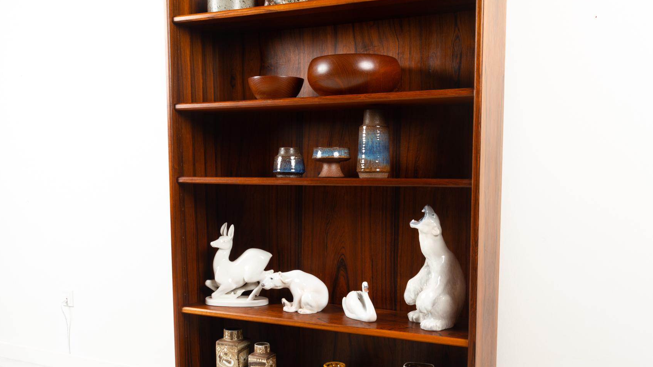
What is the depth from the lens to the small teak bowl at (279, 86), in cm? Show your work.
Edge pixels: (247, 82), (303, 82)
True span parallel to the image plane ≈ 19.5 cm
Apparent span = 303 − 247 = 56 px
Focal length ≈ 600 px
Distance = focal length × true span / apparent span = 600 × 19.5 / 56 = 208.9 cm
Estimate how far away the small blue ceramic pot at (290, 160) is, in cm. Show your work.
Edge pixels: (273, 166), (304, 166)
True span parallel to the image plane ≈ 11.4 cm
Apparent span = 304 − 273 = 31 px
Distance = focal length × true span / apparent span = 600 × 11.4 / 31 = 220.6 cm
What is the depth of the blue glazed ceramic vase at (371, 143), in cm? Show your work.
Edge pixels: (373, 108), (373, 178)
True span parallel to the image plane ≈ 23.4 cm
Apparent span = 178 − 108 = 70 px
Distance = focal length × true span / apparent span = 600 × 23.4 / 70 = 200.6 cm
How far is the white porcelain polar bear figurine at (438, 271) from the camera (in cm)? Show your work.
Edge pixels: (431, 206), (421, 328)
True span parallel to the image plane ≈ 39.1 cm
Apparent span = √((431 − 421)² + (328 − 206)²) = 122 px
Distance = focal length × true span / apparent span = 600 × 39.1 / 122 = 192.3 cm
